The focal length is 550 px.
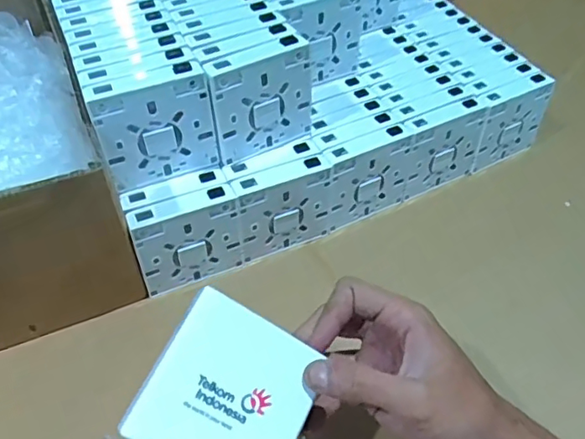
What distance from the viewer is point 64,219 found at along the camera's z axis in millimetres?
378

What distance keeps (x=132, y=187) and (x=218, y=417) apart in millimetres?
221

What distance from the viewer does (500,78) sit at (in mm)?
549

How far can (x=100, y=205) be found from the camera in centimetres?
38.0

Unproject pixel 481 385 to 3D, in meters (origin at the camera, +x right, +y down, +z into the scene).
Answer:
(0.104, 0.091, 0.302)

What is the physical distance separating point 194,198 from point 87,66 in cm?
12.5

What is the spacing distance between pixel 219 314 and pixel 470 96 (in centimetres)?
35.5

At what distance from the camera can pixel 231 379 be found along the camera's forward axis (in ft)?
0.958

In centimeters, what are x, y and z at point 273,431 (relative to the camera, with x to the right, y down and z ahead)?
(-1.0, 11.3, 29.4)

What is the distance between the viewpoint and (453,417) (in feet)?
0.924

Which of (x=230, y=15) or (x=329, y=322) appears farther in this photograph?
(x=230, y=15)

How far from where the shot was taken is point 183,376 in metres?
0.285

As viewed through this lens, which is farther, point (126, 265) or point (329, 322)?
point (126, 265)

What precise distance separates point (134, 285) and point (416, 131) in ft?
0.918

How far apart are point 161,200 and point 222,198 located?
48 mm

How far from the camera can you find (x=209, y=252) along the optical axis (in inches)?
18.42

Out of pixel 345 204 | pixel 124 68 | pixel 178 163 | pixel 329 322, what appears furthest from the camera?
pixel 345 204

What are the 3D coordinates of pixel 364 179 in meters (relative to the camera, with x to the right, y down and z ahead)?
(0.066, -0.036, 0.500)

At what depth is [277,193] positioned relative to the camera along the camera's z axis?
0.458 m

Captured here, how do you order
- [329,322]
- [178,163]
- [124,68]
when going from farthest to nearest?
[178,163] → [124,68] → [329,322]

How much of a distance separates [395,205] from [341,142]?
107 millimetres

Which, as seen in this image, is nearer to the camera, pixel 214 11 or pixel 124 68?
pixel 124 68

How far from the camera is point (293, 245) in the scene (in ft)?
1.676
